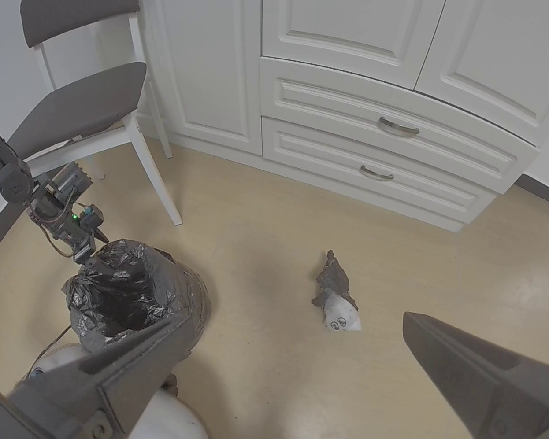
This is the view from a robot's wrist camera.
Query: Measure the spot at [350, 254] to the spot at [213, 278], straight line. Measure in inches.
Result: My estimate is 16.7 in.
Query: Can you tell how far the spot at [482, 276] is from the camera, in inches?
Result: About 24.8 in.
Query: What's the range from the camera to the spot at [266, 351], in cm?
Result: Estimated at 54.1 cm.
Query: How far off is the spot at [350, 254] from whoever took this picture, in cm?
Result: Depth: 69.7 cm.
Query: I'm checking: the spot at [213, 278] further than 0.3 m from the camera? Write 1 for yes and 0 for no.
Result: 1
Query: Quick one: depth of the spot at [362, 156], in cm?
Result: I'd estimate 64.9 cm.
